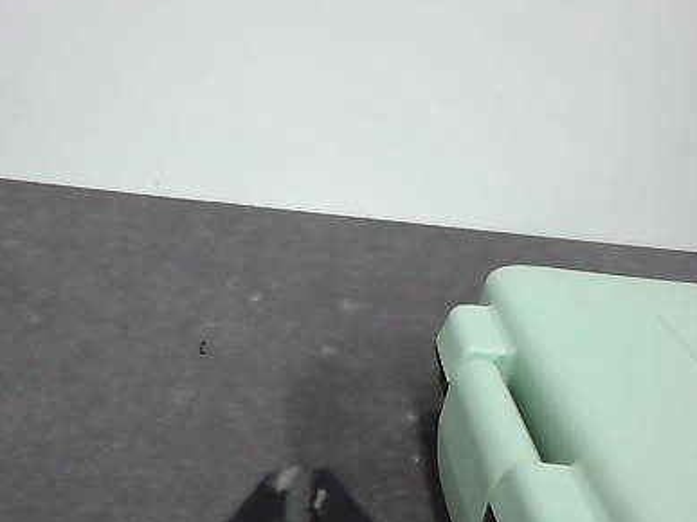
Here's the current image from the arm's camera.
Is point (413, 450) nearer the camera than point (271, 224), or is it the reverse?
point (413, 450)
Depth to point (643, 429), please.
28.5cm
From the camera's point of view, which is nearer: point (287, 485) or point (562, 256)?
point (287, 485)
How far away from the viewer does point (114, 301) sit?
51.4cm
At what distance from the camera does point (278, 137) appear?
71.0cm
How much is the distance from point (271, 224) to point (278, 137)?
7.7cm
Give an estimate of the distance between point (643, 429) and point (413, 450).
14.1cm
